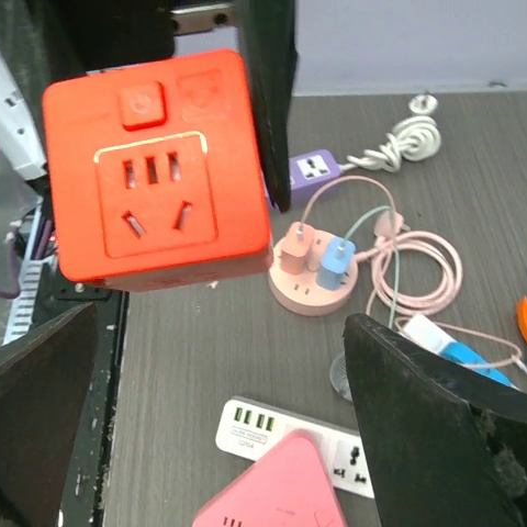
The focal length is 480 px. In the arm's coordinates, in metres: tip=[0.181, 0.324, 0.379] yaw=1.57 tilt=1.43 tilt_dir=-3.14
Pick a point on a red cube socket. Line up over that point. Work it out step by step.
Red cube socket: at (163, 225)
Spot straight below the gripper: (219, 318)
Offset right in the image ≈ -0.015 m
Offset up in the image ≈ 0.012 m
Image right, in the arm's axes = (cos(yaw), sin(yaw)) = (cos(1.57), sin(1.57)) = (0.001, 1.000)
Image up, in the arm's axes = (-sin(yaw), cos(yaw)) = (-1.000, 0.001)
Move = offset right × image right + offset up × image up = -0.015 × (0.001, 1.000) + 0.012 × (-1.000, 0.001) = (-0.012, -0.015) m
New position = tip + move = (0.181, 0.324) + (-0.012, -0.015) = (0.169, 0.309) m
Length of the move = √((-0.012)² + (-0.015)²) = 0.019 m
Lined up already (within 0.02 m)? 0.019 < 0.02, so yes
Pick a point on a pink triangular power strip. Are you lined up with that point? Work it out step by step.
Pink triangular power strip: at (282, 494)
Spot straight below the gripper: (219, 318)
Offset right in the image ≈ 0.047 m
Offset up in the image ≈ -0.020 m
Image right, in the arm's axes = (cos(yaw), sin(yaw)) = (cos(1.57), sin(1.57)) = (0.001, 1.000)
Image up, in the arm's axes = (-sin(yaw), cos(yaw)) = (-1.000, 0.001)
Move = offset right × image right + offset up × image up = 0.047 × (0.001, 1.000) + (-0.020) × (-1.000, 0.001) = (0.020, 0.047) m
New position = tip + move = (0.181, 0.324) + (0.020, 0.047) = (0.201, 0.371) m
Length of the move = √(0.020² + 0.047²) = 0.051 m
Lined up (within 0.02 m)? 0.051 ≥ 0.02, so no
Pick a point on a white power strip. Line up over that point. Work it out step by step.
White power strip: at (256, 423)
Spot straight below the gripper: (219, 318)
Offset right in the image ≈ 0.026 m
Offset up in the image ≈ 0.044 m, after correcting for the viewing angle (in raw pixels, the point is below the landing spot)
Image right, in the arm's axes = (cos(yaw), sin(yaw)) = (cos(1.57), sin(1.57)) = (0.001, 1.000)
Image up, in the arm's axes = (-sin(yaw), cos(yaw)) = (-1.000, 0.001)
Move = offset right × image right + offset up × image up = 0.026 × (0.001, 1.000) + 0.044 × (-1.000, 0.001) = (-0.044, 0.026) m
New position = tip + move = (0.181, 0.324) + (-0.044, 0.026) = (0.137, 0.350) m
Length of the move = √((-0.044)² + 0.026²) = 0.051 m
Lined up already (within 0.02 m)? 0.051 ≥ 0.02, so no
